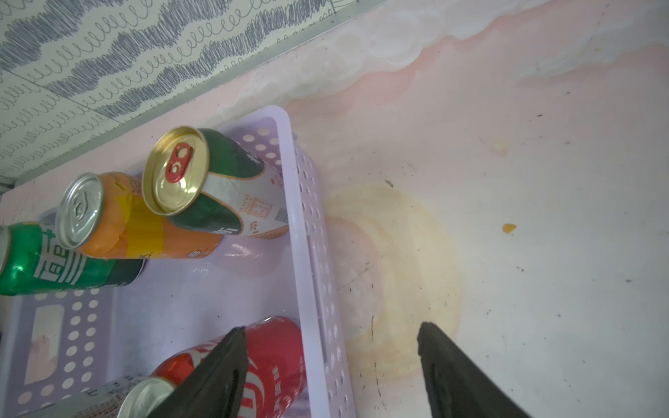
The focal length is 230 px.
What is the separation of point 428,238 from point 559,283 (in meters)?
0.087

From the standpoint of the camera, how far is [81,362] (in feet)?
0.893

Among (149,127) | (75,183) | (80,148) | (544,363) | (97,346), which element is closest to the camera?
(544,363)

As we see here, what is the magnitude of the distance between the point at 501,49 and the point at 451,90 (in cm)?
5.0

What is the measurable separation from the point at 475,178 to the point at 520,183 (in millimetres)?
31

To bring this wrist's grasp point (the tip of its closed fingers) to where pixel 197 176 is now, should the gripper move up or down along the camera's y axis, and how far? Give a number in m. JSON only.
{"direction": "up", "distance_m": 0.066}

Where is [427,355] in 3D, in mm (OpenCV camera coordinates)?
(36, 53, 88)

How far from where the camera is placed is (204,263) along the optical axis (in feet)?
0.893

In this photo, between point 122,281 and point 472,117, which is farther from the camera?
point 122,281

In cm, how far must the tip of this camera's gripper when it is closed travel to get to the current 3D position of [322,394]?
5.1

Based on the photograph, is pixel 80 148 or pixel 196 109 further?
pixel 80 148

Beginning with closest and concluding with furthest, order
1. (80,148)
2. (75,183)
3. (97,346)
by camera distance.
(75,183)
(97,346)
(80,148)

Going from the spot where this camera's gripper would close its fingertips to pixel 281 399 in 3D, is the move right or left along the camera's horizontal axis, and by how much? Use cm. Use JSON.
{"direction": "left", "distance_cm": 3.4}

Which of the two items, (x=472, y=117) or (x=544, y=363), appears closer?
(x=544, y=363)

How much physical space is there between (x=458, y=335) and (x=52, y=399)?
1.343ft

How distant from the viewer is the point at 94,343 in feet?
0.937

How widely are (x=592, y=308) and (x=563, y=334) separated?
0.024 m

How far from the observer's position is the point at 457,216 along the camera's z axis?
19.1cm

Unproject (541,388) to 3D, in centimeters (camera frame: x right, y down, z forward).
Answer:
(13.8, 11.2, 15.3)

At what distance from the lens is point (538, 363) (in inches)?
6.15

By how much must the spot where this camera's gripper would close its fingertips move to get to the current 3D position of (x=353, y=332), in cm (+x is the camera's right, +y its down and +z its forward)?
(1.8, 5.2, 10.6)

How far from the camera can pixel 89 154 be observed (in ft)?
1.359

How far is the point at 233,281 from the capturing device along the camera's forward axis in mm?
253

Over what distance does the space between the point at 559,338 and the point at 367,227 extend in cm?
14.7

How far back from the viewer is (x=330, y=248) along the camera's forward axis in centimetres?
22.3

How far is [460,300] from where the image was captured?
179 mm

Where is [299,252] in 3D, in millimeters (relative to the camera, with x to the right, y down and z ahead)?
(-20, 28, 144)
